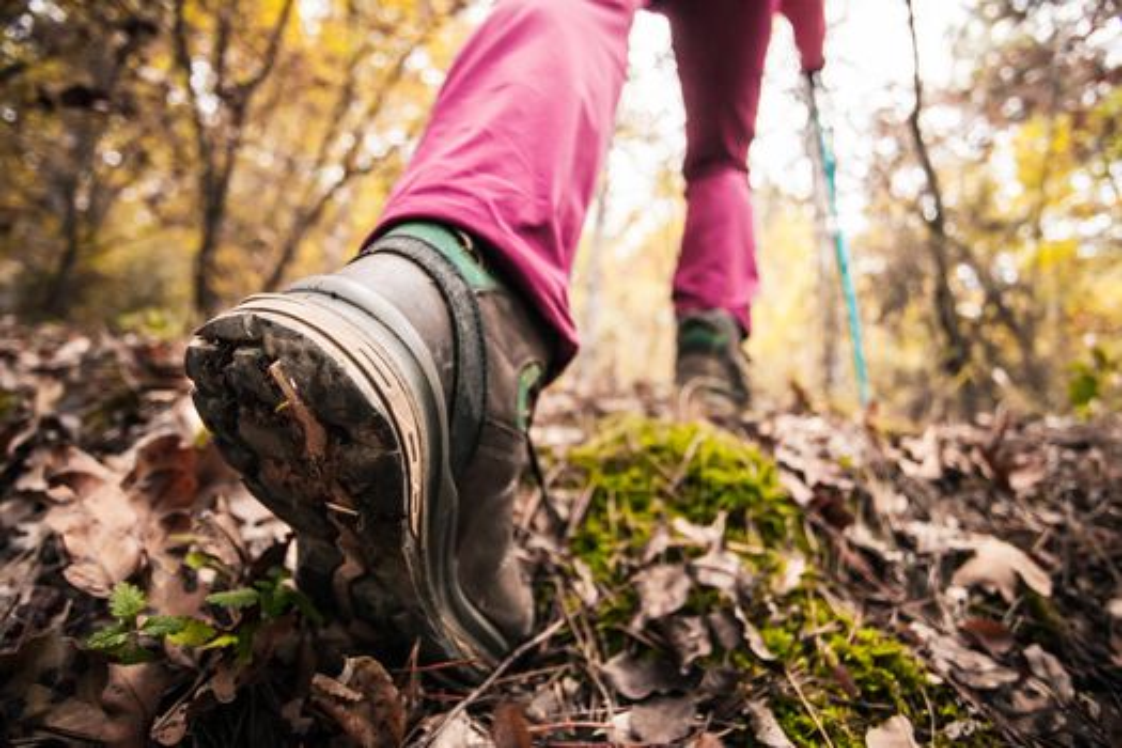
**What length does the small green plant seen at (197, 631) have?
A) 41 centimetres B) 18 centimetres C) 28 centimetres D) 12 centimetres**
D

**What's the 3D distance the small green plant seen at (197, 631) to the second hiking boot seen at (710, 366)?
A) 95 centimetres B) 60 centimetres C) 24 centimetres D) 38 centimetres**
B

